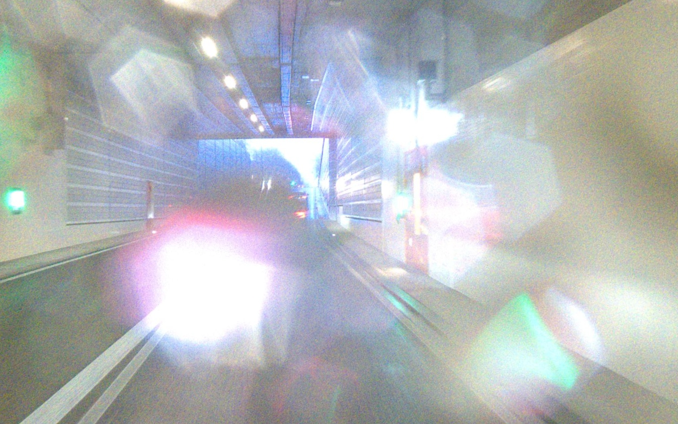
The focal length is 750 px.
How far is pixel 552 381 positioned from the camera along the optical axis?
6.35m

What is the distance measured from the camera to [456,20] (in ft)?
39.3

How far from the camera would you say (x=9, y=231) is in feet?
52.8

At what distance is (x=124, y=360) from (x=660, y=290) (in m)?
4.64

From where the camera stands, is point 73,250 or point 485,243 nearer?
point 485,243

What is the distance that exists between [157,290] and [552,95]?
22.1ft

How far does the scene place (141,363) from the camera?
268 inches

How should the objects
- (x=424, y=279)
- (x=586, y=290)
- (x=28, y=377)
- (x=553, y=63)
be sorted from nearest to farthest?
(x=28, y=377), (x=586, y=290), (x=553, y=63), (x=424, y=279)

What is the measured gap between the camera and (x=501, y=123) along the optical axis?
32.9 ft

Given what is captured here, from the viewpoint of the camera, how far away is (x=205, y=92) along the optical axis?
26.7 meters

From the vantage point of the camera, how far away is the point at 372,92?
2349 cm

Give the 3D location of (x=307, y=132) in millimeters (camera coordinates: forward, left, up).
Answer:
(46140, 1964, 4665)

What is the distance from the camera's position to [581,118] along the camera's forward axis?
24.5 ft

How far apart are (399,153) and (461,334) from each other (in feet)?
32.5

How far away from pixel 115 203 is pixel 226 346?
19175mm

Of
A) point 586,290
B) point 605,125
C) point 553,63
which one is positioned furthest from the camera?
point 553,63

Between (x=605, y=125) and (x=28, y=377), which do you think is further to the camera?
(x=605, y=125)

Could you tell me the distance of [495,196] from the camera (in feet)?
33.7

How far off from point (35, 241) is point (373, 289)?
9.63 m

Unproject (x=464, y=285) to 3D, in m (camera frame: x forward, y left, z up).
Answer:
(12.11, -1.99, -1.10)

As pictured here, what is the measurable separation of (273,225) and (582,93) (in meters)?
17.9

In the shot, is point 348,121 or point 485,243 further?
point 348,121

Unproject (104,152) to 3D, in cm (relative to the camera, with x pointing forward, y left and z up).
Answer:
(2426, 767, 186)
